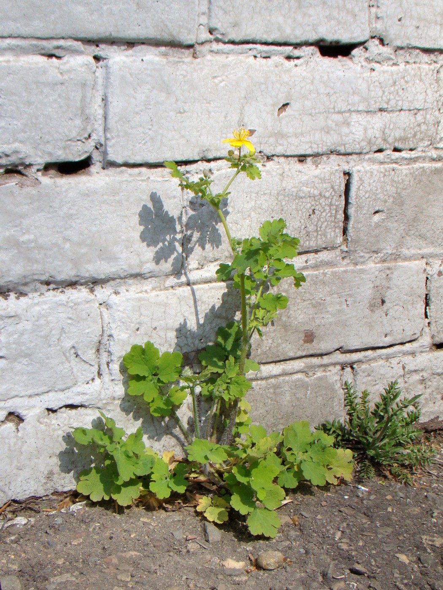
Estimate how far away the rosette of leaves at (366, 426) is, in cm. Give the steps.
Edge pixels: (317, 428), (416, 428)
Physical size: about 7.2 cm
Size in pixels = 416 - 317 = 99 px
Focal length: about 1200 px
Depth = focal length * physical size / size in pixels = 1200 * 7.2 / 99 = 87.3 cm
